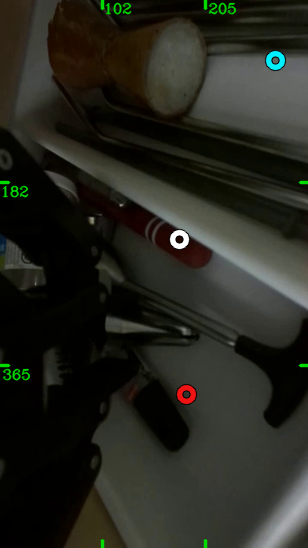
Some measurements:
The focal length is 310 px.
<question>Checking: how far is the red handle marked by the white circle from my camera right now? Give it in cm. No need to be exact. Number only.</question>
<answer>15</answer>
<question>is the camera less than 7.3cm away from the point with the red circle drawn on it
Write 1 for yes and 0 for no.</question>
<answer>0</answer>
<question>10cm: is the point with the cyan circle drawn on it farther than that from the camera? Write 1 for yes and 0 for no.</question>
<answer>1</answer>
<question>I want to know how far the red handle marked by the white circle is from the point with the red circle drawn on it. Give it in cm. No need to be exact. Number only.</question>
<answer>8</answer>
